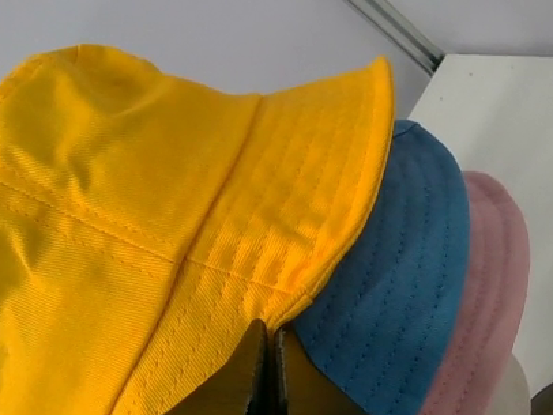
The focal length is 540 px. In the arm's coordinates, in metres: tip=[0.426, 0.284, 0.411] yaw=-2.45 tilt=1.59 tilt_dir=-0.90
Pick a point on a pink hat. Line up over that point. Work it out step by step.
Pink hat: pixel (496, 285)
Where the gripper would land: (275, 324)
Offset right in the image ~ 0.042 m
Offset up in the image ~ 0.015 m
Image right, in the arm's axes = (cos(yaw), sin(yaw)) = (cos(-2.45), sin(-2.45)) = (-0.770, -0.638)
Image up, in the arm's axes = (-sin(yaw), cos(yaw)) = (0.638, -0.770)
Move = offset right * image right + offset up * image up = 0.042 * (-0.770, -0.638) + 0.015 * (0.638, -0.770) = (-0.023, -0.038) m
New position = tip + move = (0.426, 0.284) + (-0.023, -0.038) = (0.403, 0.246) m
Length of the move = sqrt((-0.023)**2 + (-0.038)**2) = 0.044 m
Lined up before the move (within 0.02 m)? 0.044 >= 0.02, so no
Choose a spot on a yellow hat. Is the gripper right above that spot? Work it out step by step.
Yellow hat: pixel (130, 212)
Where the gripper would land: (275, 324)
Offset right in the image ~ -0.015 m
Offset up in the image ~ 0.028 m
Image right, in the arm's axes = (cos(yaw), sin(yaw)) = (cos(-2.45), sin(-2.45)) = (-0.770, -0.638)
Image up, in the arm's axes = (-sin(yaw), cos(yaw)) = (0.638, -0.770)
Move = offset right * image right + offset up * image up = -0.015 * (-0.770, -0.638) + 0.028 * (0.638, -0.770) = (0.029, -0.012) m
New position = tip + move = (0.426, 0.284) + (0.029, -0.012) = (0.455, 0.272) m
Length of the move = sqrt(0.029**2 + (-0.012)**2) = 0.031 m
Lined up (within 0.02 m)? 0.031 >= 0.02, so no
